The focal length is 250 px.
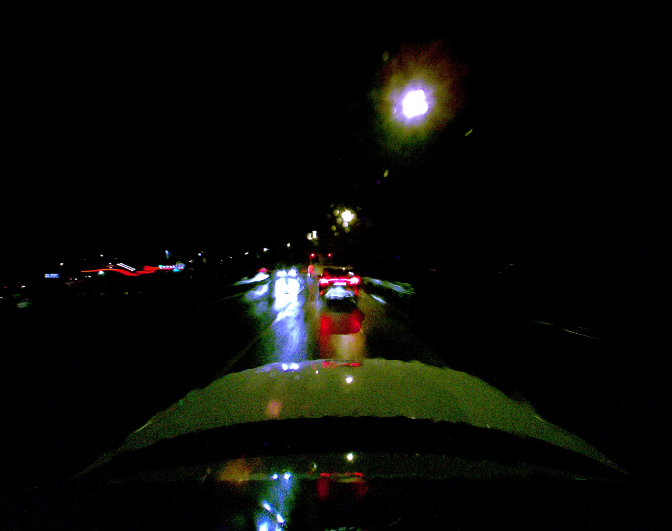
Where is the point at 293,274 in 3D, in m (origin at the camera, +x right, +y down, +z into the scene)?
(-6.59, 1.47, 35.10)

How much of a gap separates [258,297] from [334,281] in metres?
5.12

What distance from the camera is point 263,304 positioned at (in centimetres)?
1022

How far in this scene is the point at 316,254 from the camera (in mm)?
27195

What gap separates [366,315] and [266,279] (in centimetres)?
2275

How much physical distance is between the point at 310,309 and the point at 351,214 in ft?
91.0

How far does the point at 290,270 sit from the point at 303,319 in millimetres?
28493

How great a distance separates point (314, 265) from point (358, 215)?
1228 centimetres

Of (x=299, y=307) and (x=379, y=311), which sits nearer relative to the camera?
(x=379, y=311)

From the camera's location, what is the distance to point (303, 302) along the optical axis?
418 inches

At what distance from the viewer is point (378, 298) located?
11348 mm

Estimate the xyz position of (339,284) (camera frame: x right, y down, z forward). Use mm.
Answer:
(-37, 770, 9730)

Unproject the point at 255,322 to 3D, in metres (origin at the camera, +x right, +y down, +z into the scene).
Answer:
(-2.36, 1.60, 6.97)

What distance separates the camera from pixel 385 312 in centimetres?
814

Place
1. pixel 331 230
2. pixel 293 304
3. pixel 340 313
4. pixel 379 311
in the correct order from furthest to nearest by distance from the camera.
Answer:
pixel 331 230 > pixel 293 304 > pixel 379 311 > pixel 340 313

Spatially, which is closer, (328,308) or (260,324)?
(260,324)

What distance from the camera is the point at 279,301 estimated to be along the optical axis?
10902 millimetres

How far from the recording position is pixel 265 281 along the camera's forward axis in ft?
83.7

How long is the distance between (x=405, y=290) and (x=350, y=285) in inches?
82.2

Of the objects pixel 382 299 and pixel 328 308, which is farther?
pixel 382 299

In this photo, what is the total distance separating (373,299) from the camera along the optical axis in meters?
11.2

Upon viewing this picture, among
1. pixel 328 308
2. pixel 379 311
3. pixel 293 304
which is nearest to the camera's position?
pixel 379 311

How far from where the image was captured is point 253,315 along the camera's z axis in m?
8.15
